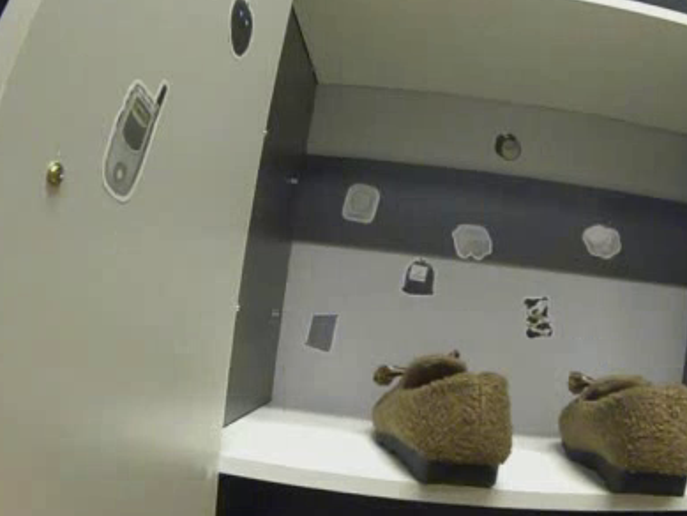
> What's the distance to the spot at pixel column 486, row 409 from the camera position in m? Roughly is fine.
around 0.36 meters
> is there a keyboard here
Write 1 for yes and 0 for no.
0
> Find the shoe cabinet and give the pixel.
column 530, row 41
